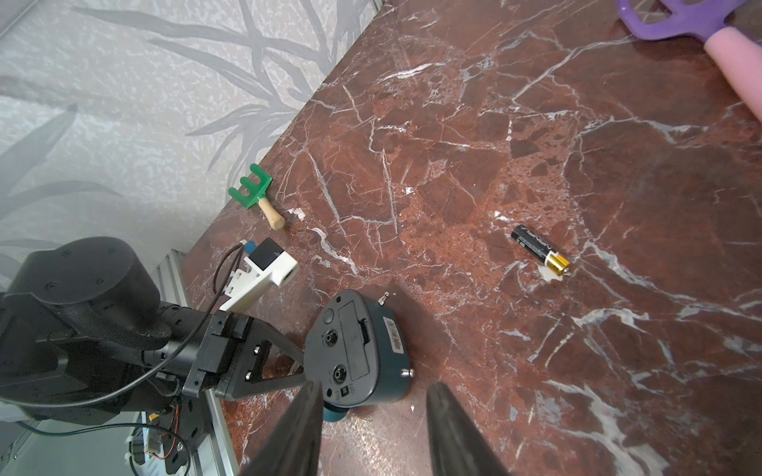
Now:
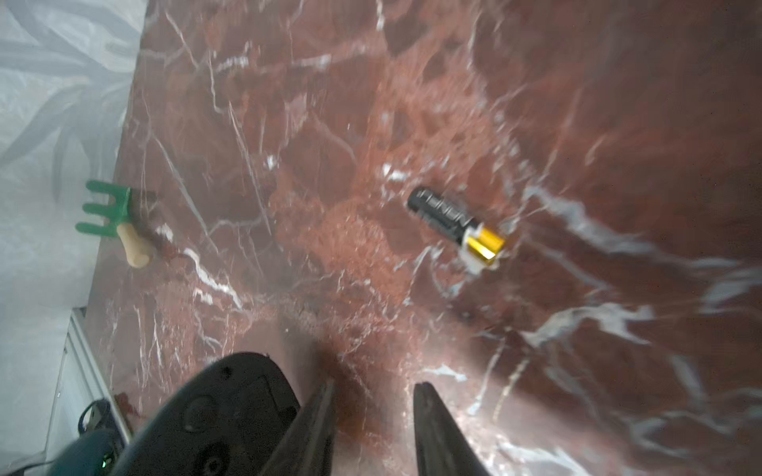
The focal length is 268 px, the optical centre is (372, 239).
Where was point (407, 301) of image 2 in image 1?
[496, 289]
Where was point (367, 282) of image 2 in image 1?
[468, 274]
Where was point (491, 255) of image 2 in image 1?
[562, 269]
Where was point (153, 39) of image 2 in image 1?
[326, 96]
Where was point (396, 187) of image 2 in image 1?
[501, 224]
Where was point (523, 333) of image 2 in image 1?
[572, 318]
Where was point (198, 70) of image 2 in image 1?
[361, 124]
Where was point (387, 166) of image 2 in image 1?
[497, 212]
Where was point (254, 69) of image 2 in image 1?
[410, 136]
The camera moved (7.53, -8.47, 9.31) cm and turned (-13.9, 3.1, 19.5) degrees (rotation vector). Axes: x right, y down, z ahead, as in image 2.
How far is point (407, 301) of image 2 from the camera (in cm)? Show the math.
In image 1: (496, 289)
Lens distortion: small
Corrected for the turn = (496, 289) rotated by (13.9, -3.1, -19.5) degrees = (478, 183)
Shift in y = 183 - 301 = -118 px
Pixels from centre = 183 - 239 = -56 px
Depth = (focal length * move down - pixels from centre * move ahead) / shift = (268 * (-8.47) - (-56) * 9.31) / (-118) = (-2269.96 - (-521.36)) / (-118) = -1748.6 / (-118) = 14.8 cm
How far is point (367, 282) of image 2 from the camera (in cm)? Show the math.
In image 1: (468, 274)
Lens distortion: small
Corrected for the turn = (468, 274) rotated by (13.9, -3.1, -19.5) degrees = (448, 178)
Shift in y = 178 - 282 = -104 px
Pixels from centre = 178 - 239 = -61 px
Depth = (focal length * move down - pixels from centre * move ahead) / shift = (268 * (-8.47) - (-61) * 9.31) / (-104) = (-2269.96 - (-567.91)) / (-104) = -1702.05 / (-104) = 16.4 cm
